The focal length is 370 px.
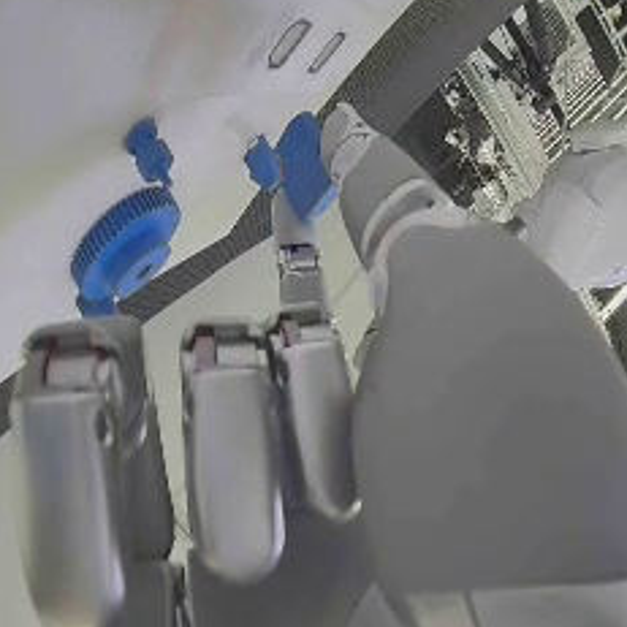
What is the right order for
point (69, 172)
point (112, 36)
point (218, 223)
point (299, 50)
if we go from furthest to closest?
point (218, 223)
point (299, 50)
point (69, 172)
point (112, 36)

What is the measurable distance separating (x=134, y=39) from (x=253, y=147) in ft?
0.436

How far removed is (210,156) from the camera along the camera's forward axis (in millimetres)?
192

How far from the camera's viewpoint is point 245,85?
0.491ft

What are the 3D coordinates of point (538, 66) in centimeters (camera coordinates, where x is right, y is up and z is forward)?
(43.3, 39.2, 56.5)

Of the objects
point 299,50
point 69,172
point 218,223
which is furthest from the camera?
point 218,223

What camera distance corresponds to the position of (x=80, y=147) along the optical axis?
4.28 inches

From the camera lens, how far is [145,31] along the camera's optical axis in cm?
9.1

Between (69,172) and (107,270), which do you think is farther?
(107,270)

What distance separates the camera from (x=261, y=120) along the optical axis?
199mm

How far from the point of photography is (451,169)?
166.4cm

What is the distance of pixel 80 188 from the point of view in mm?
125

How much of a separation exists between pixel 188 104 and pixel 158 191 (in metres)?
0.047

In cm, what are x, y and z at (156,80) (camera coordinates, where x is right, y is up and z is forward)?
(-5.6, 6.2, 11.1)

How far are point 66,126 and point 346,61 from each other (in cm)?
16.3

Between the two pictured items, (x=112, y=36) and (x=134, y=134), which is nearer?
(x=112, y=36)

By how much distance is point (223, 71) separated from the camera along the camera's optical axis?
0.433ft

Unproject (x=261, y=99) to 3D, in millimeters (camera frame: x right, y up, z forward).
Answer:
(-28, 86, 174)

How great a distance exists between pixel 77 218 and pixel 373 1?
16.1 cm

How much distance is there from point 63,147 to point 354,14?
139mm

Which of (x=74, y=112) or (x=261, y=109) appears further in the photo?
(x=261, y=109)

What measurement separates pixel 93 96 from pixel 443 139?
69.13 inches

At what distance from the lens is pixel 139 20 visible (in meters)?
0.086
